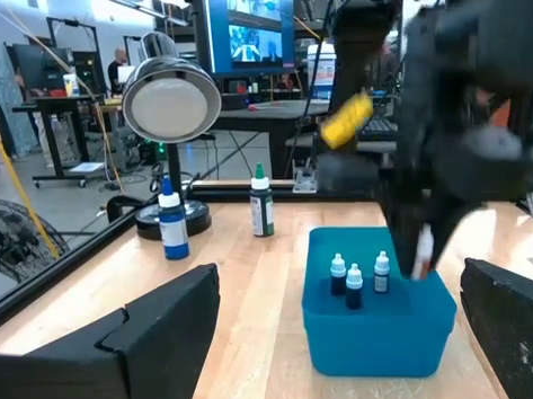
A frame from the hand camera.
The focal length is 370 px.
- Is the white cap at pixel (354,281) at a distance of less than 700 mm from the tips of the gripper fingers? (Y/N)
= Y
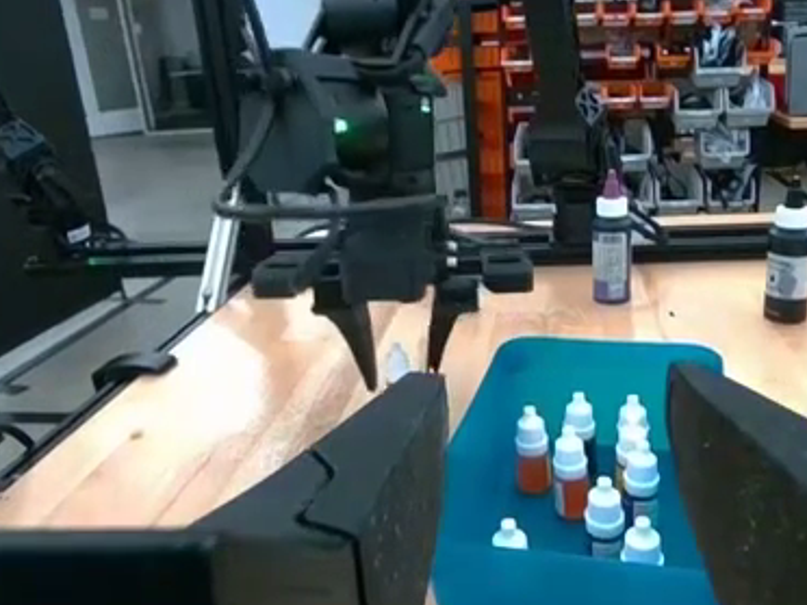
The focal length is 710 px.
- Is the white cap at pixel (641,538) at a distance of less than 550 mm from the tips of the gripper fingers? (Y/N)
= Y
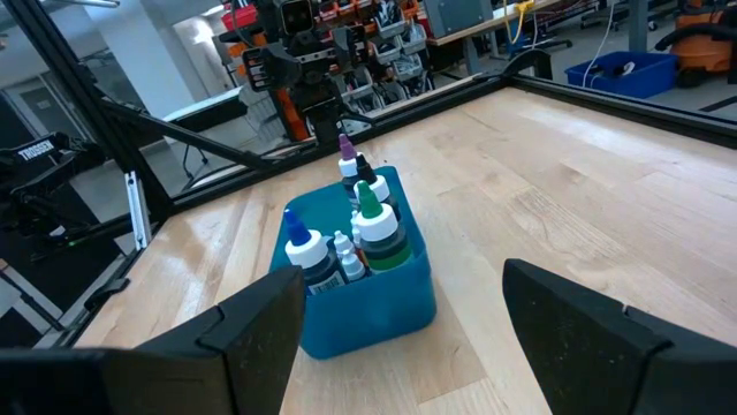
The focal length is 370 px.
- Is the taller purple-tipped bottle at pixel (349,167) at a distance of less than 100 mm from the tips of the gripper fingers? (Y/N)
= N
